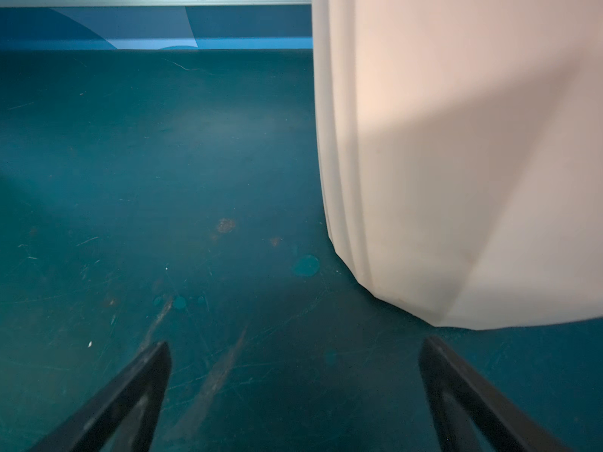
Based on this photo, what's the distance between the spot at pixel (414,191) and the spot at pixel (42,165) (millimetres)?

306 mm

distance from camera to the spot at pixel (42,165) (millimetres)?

215 mm

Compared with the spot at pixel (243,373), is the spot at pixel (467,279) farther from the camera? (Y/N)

N

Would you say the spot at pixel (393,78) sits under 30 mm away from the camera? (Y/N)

N

